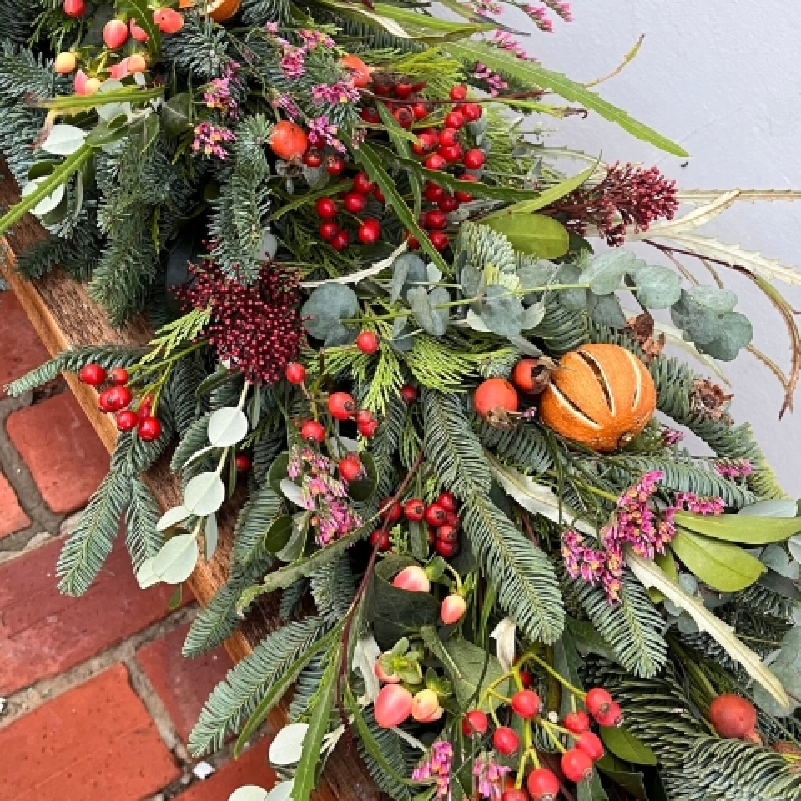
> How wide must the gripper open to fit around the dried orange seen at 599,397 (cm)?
6
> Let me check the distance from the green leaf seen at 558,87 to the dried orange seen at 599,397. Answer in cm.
18
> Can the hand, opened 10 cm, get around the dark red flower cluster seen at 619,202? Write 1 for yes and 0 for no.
1
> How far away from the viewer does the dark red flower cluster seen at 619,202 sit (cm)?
76
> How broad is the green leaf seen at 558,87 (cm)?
1
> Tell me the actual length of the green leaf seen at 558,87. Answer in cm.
15
